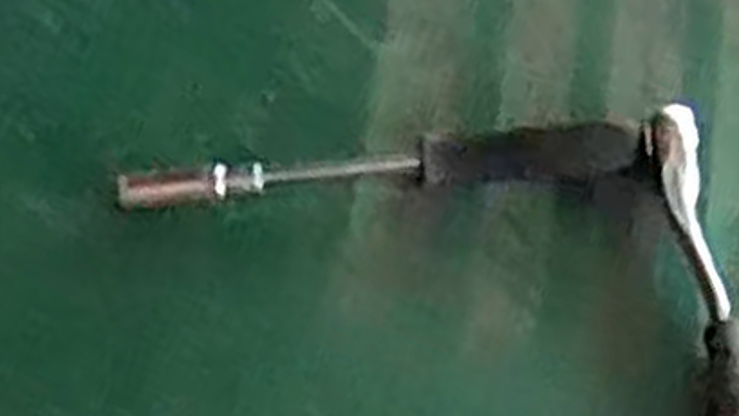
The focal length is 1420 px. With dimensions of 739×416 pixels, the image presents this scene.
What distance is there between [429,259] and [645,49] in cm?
11.7

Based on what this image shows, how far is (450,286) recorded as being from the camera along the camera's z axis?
0.52 m

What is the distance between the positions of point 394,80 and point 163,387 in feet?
0.47

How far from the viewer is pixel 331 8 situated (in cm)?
55.6

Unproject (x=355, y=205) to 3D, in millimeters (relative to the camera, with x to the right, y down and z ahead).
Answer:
(-5, -1, 525)

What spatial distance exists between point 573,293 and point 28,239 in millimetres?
201

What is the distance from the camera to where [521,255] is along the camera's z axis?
1.689ft

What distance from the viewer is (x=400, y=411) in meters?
0.51

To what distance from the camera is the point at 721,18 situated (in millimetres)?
537

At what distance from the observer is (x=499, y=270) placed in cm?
51.5

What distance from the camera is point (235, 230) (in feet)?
1.72

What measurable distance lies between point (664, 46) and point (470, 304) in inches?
4.95

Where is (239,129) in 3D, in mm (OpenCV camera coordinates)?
(-48, -30, 538)

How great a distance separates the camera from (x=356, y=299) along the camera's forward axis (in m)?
0.52

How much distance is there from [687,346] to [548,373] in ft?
0.17

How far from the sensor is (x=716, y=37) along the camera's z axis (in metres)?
0.53

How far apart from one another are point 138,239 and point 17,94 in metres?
0.08

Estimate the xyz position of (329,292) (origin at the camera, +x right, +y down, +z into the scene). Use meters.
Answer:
(-0.014, 0.030, 0.517)
